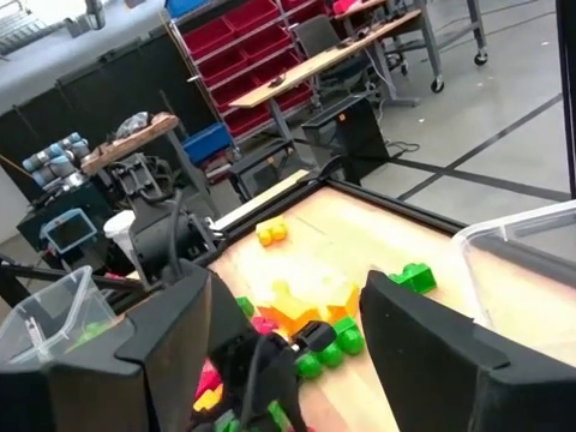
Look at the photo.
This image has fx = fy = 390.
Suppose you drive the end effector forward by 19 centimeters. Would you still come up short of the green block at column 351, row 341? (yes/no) Yes.
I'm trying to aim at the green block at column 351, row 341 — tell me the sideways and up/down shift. Right by 11.5 centimeters, then down by 26.4 centimeters.
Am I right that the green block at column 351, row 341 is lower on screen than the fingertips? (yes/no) Yes.
